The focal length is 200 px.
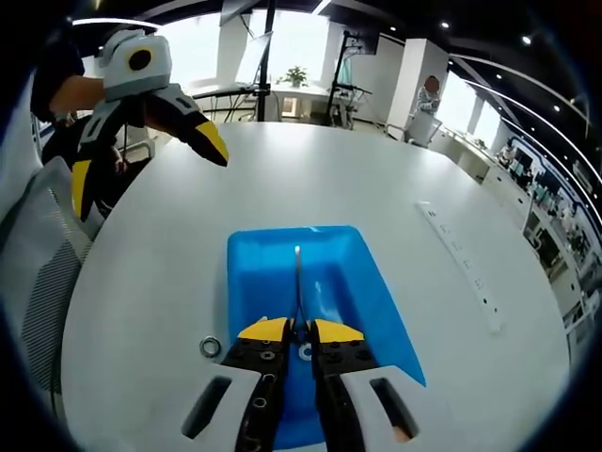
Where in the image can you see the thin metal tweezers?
(296, 283)

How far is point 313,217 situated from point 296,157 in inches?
7.60

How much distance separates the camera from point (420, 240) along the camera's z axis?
0.273 metres

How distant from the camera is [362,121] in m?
3.809

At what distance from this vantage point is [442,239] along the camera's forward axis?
284 millimetres

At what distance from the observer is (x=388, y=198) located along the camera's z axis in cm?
34.4

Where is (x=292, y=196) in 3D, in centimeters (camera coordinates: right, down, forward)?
(-1.5, -5.2, 30.4)

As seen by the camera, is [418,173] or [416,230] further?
[418,173]

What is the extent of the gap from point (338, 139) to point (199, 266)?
0.519m

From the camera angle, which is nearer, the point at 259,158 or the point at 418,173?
the point at 259,158

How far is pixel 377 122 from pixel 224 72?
352.5 centimetres

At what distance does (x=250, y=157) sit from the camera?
38.4 cm

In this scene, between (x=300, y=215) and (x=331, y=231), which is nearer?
(x=331, y=231)

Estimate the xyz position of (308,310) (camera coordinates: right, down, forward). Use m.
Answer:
(0.007, 0.075, 0.176)

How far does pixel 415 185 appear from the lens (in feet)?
1.361

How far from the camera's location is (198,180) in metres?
0.306

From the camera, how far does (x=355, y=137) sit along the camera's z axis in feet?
1.962

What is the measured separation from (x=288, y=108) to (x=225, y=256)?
370.1 centimetres
